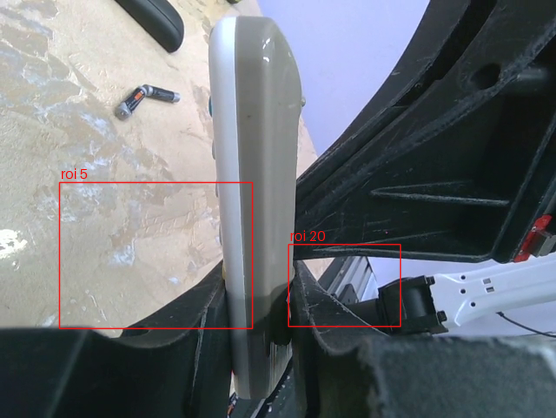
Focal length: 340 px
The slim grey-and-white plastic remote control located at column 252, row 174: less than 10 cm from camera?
yes
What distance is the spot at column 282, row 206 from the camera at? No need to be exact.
roughly 9 cm
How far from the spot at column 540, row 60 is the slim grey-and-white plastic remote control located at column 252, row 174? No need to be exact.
roughly 9 cm
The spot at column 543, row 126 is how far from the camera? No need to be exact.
roughly 10 cm
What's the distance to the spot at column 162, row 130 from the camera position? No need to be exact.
roughly 31 cm
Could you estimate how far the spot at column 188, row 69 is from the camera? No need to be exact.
roughly 39 cm
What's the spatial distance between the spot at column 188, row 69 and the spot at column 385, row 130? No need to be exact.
roughly 34 cm
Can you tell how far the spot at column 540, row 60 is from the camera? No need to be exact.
roughly 9 cm
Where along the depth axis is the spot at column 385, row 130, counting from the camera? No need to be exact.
roughly 11 cm
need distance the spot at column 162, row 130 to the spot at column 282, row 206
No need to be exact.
roughly 26 cm
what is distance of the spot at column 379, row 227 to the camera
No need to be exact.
roughly 12 cm
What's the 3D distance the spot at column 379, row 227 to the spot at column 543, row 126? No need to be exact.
roughly 6 cm
